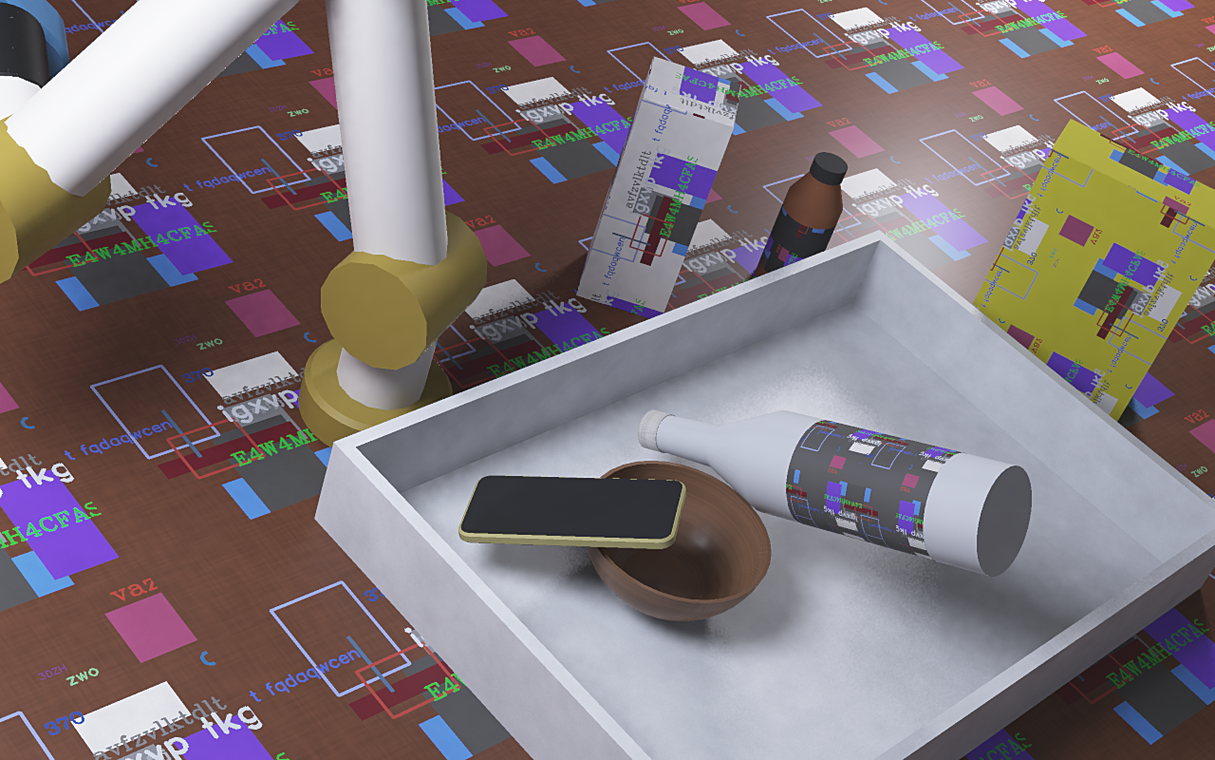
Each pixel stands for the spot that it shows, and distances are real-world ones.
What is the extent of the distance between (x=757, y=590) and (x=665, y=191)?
0.340 meters

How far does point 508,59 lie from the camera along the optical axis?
1.871 meters

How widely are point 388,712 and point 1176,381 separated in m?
0.883

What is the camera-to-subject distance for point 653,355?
4.964 ft

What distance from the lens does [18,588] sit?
1.223 m

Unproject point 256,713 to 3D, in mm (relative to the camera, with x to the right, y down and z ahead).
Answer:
(-220, 210, 1201)

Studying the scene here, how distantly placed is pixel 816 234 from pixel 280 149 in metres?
0.470

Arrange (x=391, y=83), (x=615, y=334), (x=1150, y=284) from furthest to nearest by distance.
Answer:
(x=1150, y=284) > (x=615, y=334) > (x=391, y=83)

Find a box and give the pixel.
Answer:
[659,188]

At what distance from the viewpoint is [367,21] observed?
1.217 metres

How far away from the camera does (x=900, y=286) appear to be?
5.474 ft

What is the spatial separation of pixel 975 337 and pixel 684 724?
1.655 feet

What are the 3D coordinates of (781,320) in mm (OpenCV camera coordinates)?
(149, -51, 1636)

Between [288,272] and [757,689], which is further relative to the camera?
[288,272]

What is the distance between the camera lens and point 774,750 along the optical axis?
129.1cm

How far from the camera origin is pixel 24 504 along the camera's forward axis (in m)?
1.277

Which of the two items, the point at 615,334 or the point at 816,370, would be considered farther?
the point at 816,370

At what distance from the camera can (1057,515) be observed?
1.566m
